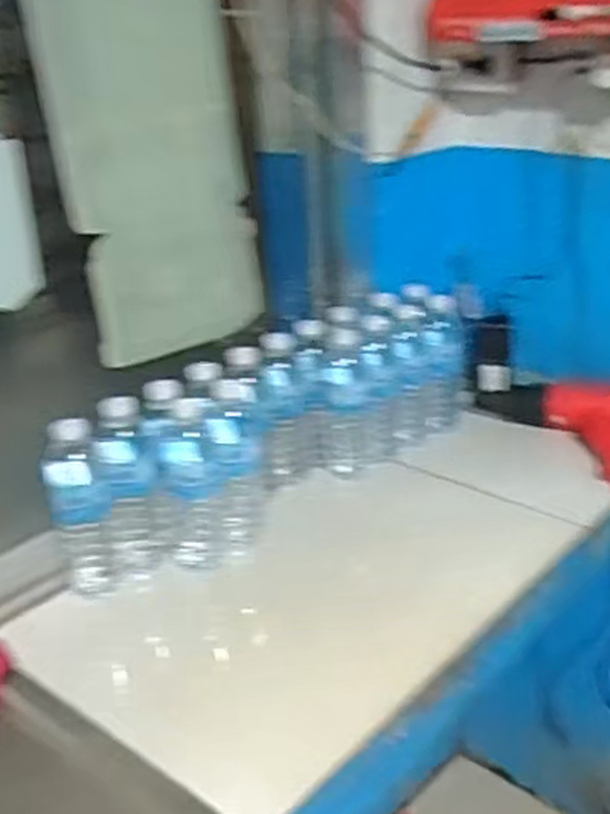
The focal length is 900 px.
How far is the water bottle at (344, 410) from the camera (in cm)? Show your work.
Opposite edges: (342, 327), (346, 476)
Physical size ~ 20.4 cm
Apparent size = sqrt((346 - 342)**2 + (476 - 327)**2) = 149 px
Depth = focal length * physical size / apparent size = 900 * 20.4 / 149 = 123.2 cm
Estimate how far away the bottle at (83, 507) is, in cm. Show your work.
Opposite edges: (59, 419), (100, 594)
Physical size ~ 20.0 cm
Apparent size = sqrt((100 - 59)**2 + (594 - 419)**2) = 180 px
Depth = focal length * physical size / apparent size = 900 * 20.0 / 180 = 100.0 cm
